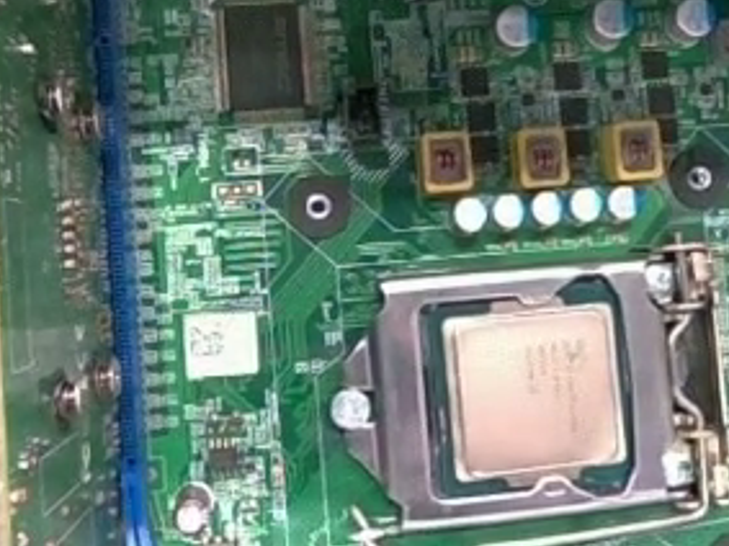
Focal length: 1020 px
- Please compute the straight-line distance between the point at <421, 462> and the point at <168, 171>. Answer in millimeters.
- They're about 71 mm apart.
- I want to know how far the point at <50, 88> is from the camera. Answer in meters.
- Maybe 0.140 m.
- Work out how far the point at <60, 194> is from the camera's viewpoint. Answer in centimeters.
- Roughly 14.8 cm from the viewpoint.
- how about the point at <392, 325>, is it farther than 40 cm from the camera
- No
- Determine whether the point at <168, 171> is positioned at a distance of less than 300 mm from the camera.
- Yes
